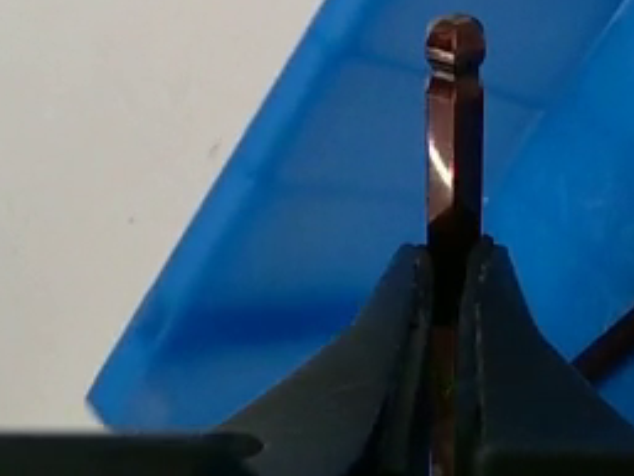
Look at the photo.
what is distance of the point at (72, 146) to the camera
Round it.
around 18 inches
Compare the depth of the point at (346, 385) and the point at (53, 82); which is closer to the camera?
the point at (346, 385)
Depth to the point at (196, 16), please. Round it.
around 16 inches
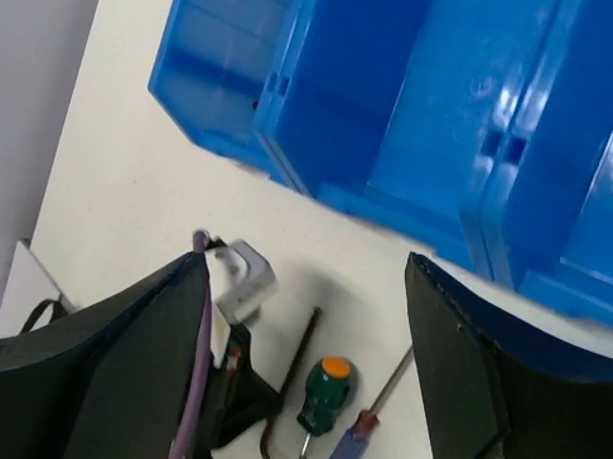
what is distance of the point at (199, 440) to the camera
Round it.
around 13 inches
Compare the depth of the point at (97, 67) and the point at (373, 198); which is closer to the camera?
the point at (373, 198)
Depth to the point at (300, 232), please. Round it.
around 17 inches
